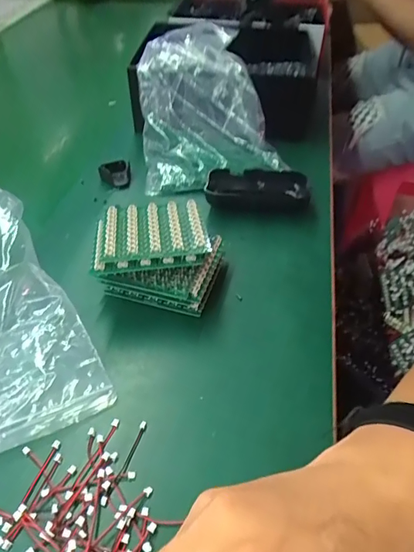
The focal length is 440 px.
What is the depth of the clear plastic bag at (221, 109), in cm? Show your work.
Edges: (166, 33), (203, 189)
True size ≈ 19.5 cm
Size in pixels = √((203 - 166)² + (189 - 33)²) = 160 px
Distance from the camera = focal length × true size / size in pixels = 440 × 19.5 / 160 = 53.6 cm
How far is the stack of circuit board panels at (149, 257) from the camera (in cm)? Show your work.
Edges: (92, 257), (222, 257)
True size ≈ 11.5 cm
Size in pixels = 222 - 92 = 130 px
Distance from the camera = focal length × true size / size in pixels = 440 × 11.5 / 130 = 38.9 cm
